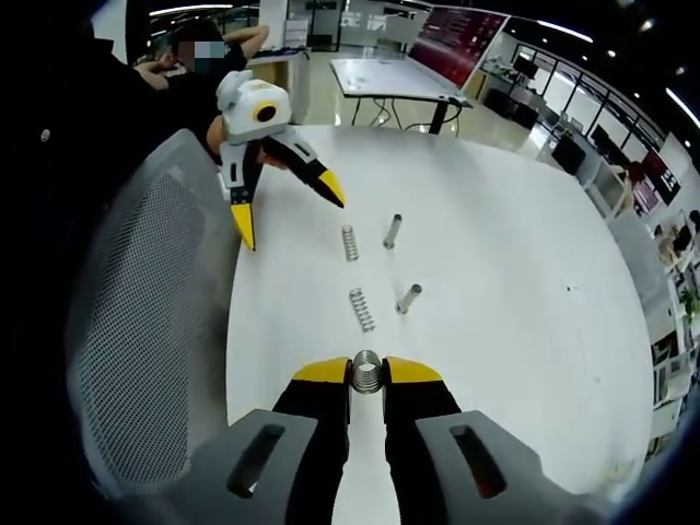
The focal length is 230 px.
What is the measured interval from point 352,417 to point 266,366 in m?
0.11

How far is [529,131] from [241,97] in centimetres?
491.1

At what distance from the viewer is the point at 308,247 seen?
311mm

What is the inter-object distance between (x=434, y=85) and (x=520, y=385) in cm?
58.6

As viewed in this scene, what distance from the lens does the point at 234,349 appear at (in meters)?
0.23

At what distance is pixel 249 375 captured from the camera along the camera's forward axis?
21.1 cm

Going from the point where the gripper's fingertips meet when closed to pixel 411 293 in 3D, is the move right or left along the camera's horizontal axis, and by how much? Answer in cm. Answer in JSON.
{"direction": "right", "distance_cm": 5.0}

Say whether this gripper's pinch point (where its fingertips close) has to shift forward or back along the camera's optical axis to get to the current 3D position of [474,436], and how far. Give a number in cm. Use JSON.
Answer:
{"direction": "back", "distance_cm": 8.1}

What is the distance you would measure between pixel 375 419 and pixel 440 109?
776 mm

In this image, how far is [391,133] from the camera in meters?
0.52

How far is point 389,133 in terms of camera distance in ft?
1.71

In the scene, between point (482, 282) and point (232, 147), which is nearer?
point (232, 147)

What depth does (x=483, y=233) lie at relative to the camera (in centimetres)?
36.7

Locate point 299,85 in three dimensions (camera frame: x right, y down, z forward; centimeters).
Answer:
(-62.4, -178.5, 186.0)

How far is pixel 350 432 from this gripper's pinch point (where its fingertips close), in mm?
137

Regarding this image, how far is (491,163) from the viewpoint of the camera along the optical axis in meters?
0.52

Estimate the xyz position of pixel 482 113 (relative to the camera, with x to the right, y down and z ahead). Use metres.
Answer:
(2.156, -2.528, 3.044)

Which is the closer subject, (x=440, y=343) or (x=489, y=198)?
(x=440, y=343)

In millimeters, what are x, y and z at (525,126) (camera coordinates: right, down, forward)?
(3108, -2463, 2970)

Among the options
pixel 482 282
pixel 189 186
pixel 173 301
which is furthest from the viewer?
pixel 482 282

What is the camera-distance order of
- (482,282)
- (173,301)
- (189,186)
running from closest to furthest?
1. (173,301)
2. (189,186)
3. (482,282)

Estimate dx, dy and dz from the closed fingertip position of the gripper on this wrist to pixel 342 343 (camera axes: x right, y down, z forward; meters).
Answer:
(-0.022, 0.034, 0.121)

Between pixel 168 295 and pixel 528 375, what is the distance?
1.559 feet

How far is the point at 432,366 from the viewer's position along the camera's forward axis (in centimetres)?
23.9

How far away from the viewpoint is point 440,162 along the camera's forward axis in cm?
47.5

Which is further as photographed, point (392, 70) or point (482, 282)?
point (392, 70)

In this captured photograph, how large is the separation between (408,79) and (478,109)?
13.087 ft
